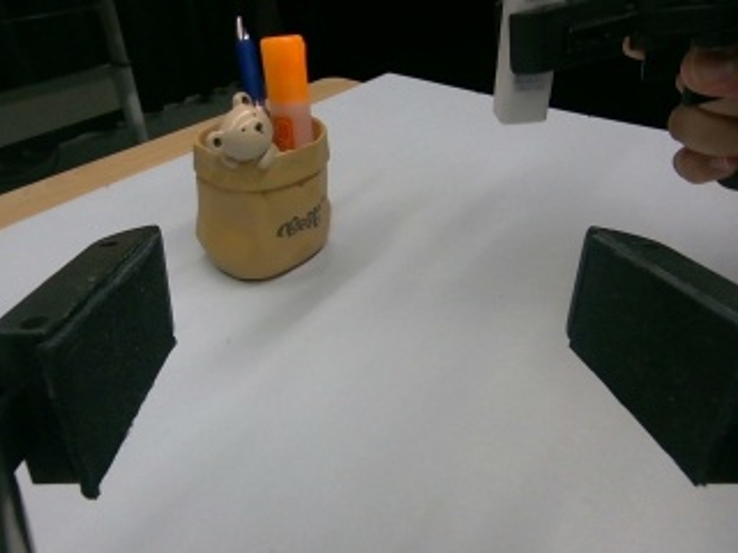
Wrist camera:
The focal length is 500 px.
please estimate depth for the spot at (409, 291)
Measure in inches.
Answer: about 11.7 inches
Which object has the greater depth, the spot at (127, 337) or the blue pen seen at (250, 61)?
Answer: the blue pen seen at (250, 61)
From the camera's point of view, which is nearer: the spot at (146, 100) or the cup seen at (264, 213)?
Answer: the cup seen at (264, 213)
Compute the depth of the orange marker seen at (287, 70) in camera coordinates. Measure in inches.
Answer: about 11.1 inches
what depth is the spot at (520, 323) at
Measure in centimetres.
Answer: about 27.9 centimetres
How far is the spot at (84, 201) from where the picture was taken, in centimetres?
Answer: about 37.3 centimetres
